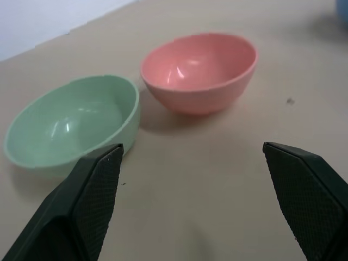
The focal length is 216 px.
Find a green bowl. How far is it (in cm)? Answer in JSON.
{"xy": [73, 119], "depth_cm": 26.0}
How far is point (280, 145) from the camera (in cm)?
9.1
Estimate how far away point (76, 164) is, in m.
0.074
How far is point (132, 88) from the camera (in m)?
0.223
